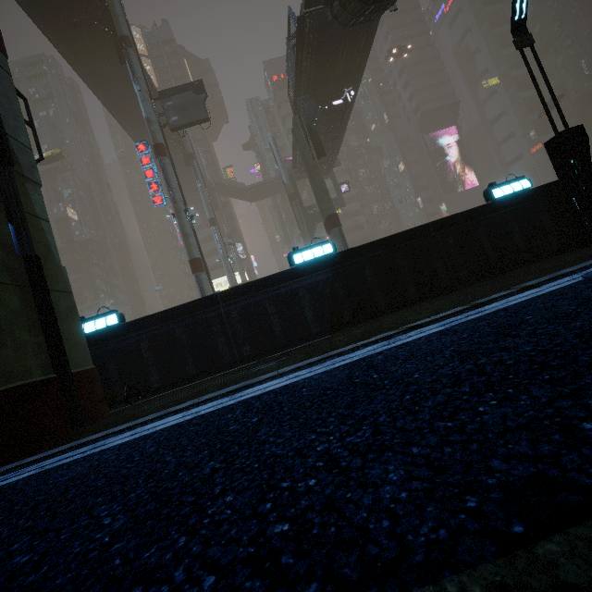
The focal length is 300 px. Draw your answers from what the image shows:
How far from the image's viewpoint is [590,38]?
7138 cm

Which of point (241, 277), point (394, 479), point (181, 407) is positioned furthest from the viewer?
point (241, 277)

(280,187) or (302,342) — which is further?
(280,187)

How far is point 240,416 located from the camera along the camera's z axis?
8.81 ft

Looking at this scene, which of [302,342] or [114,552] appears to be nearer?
[114,552]

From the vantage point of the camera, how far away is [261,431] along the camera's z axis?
6.87 feet

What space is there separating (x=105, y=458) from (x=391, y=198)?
2744 inches

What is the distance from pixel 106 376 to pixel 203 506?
7399 mm

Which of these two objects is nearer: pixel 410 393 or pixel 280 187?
pixel 410 393

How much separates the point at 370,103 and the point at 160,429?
7968 centimetres

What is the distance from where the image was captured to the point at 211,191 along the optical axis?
178 ft

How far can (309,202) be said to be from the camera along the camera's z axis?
64.0 meters

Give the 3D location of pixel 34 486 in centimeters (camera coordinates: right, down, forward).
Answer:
(-239, 174, 271)

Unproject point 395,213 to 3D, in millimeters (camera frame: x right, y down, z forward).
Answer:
(22382, -18634, 66625)

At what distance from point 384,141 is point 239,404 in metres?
74.7

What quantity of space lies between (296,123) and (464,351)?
78.7 feet

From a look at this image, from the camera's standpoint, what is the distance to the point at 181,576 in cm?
96

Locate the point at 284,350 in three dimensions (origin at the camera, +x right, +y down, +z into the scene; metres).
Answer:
(-0.29, 1.37, 7.51)

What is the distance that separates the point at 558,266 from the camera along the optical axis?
5.69 metres

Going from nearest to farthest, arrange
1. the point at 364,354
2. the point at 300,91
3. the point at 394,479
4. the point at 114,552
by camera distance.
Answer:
the point at 394,479
the point at 114,552
the point at 364,354
the point at 300,91

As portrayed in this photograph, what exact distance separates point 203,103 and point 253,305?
23153mm

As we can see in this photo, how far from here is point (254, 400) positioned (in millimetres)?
3154

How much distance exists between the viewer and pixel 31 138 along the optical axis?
214 ft
